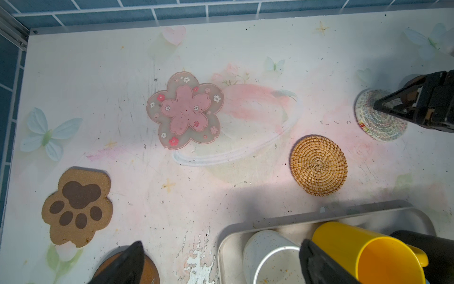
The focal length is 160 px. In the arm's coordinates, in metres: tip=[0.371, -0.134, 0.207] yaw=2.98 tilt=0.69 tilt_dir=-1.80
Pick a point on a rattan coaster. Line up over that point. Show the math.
Rattan coaster: pixel (318, 165)
Where the gripper would land: (217, 205)
Error right in the picture ~ 0.195 m
Error up in the picture ~ 0.066 m
Picture right, in the arm's axes = (cos(yaw), sin(yaw)) = (cos(2.98), sin(2.98)) = (-0.987, 0.161)
Picture up, in the arm's axes = (-sin(yaw), cos(yaw)) = (-0.161, -0.987)
Move = error right * picture right + error up * picture up = 0.195 * (-0.987, 0.161) + 0.066 * (-0.161, -0.987) = (-0.203, -0.034) m
Target = tip + move = (0.371, -0.134) + (-0.203, -0.034) = (0.168, -0.168) m
Length of the move = sqrt((-0.203)**2 + (-0.034)**2) = 0.206 m
Lined up before the move (within 0.02 m)? 0.206 >= 0.02, so no
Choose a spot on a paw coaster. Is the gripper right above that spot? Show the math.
Paw coaster: pixel (77, 206)
Where the gripper would land: (217, 205)
Error right in the picture ~ -0.245 m
Error up in the picture ~ 0.001 m
Picture right, in the arm's axes = (cos(yaw), sin(yaw)) = (cos(2.98), sin(2.98)) = (-0.987, 0.161)
Picture up, in the arm's axes = (-sin(yaw), cos(yaw)) = (-0.161, -0.987)
Move = error right * picture right + error up * picture up = -0.245 * (-0.987, 0.161) + 0.001 * (-0.161, -0.987) = (0.242, -0.040) m
Target = tip + move = (0.371, -0.134) + (0.242, -0.040) = (0.613, -0.174) m
Length of the move = sqrt(0.242**2 + (-0.040)**2) = 0.245 m
Lined up (within 0.02 m)? 0.245 >= 0.02, so no
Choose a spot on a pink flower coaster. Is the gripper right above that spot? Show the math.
Pink flower coaster: pixel (185, 110)
Where the gripper would land: (217, 205)
Error right in the picture ~ -0.063 m
Error up in the picture ~ 0.170 m
Picture right, in the arm's axes = (cos(yaw), sin(yaw)) = (cos(2.98), sin(2.98)) = (-0.987, 0.161)
Picture up, in the arm's axes = (-sin(yaw), cos(yaw)) = (-0.161, -0.987)
Move = error right * picture right + error up * picture up = -0.063 * (-0.987, 0.161) + 0.170 * (-0.161, -0.987) = (0.035, -0.178) m
Target = tip + move = (0.371, -0.134) + (0.035, -0.178) = (0.406, -0.312) m
Length of the move = sqrt(0.035**2 + (-0.178)**2) = 0.181 m
Lined up (within 0.02 m)? 0.181 >= 0.02, so no
